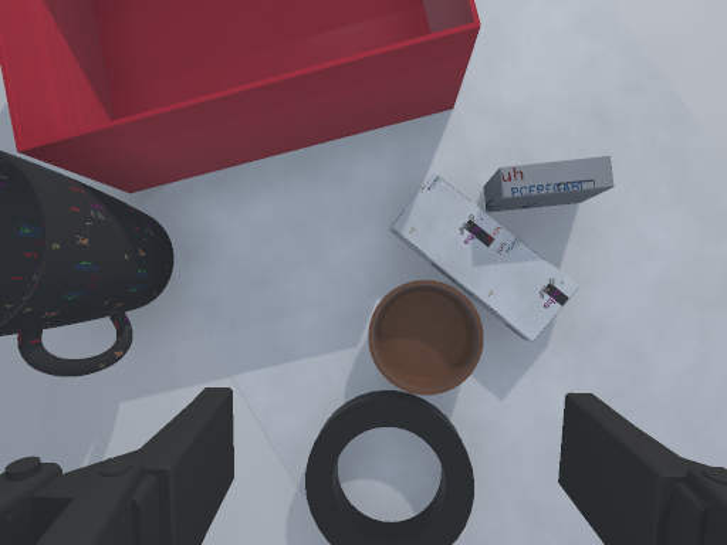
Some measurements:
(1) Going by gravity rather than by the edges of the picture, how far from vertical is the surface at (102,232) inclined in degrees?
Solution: 3°
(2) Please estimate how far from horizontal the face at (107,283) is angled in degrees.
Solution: 87°
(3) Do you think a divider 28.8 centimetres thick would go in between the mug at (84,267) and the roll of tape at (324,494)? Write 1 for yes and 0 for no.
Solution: 0
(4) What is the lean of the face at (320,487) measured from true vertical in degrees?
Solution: 90°
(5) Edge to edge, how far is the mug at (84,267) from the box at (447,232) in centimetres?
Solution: 16.5 centimetres
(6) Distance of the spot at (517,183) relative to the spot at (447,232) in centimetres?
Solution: 5.4 centimetres
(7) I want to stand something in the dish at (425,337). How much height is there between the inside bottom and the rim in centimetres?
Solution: 2.2 centimetres
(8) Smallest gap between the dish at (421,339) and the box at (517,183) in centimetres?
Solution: 6.2 centimetres
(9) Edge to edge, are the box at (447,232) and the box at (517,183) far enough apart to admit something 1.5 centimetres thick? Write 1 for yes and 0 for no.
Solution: 0
